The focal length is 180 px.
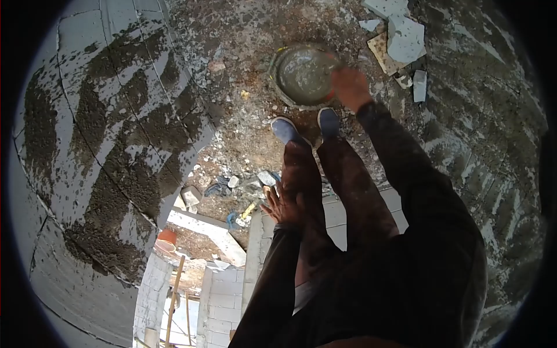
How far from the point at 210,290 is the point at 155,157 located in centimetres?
223.4

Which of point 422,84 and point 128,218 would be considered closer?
point 128,218

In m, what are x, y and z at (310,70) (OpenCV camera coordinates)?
(0.117, -0.423, 0.620)

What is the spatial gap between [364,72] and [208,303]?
9.137 feet

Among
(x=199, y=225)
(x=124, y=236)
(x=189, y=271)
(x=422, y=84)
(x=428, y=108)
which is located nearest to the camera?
(x=124, y=236)

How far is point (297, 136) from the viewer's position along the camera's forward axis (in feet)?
2.922

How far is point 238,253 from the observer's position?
1699mm

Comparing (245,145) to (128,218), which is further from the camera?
(245,145)

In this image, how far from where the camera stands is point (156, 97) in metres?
0.495

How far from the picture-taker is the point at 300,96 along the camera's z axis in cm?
69.2

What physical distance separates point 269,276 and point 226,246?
1.474 m

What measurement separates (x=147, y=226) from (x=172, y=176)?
0.689 ft

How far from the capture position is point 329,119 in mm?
859

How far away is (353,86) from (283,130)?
55.6 cm

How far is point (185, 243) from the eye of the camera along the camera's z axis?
5.658 feet

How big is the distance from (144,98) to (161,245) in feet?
5.459

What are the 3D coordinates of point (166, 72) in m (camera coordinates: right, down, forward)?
(-0.479, -0.431, 0.531)

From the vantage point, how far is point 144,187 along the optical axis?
1.353ft

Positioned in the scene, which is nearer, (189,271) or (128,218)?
(128,218)

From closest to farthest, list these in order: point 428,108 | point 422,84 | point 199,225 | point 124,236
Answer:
point 124,236 < point 422,84 < point 428,108 < point 199,225

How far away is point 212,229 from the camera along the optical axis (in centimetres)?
141.9

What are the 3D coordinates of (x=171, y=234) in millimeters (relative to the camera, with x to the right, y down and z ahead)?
(-1148, 613, 1538)

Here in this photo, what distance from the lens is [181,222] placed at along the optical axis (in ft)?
4.447
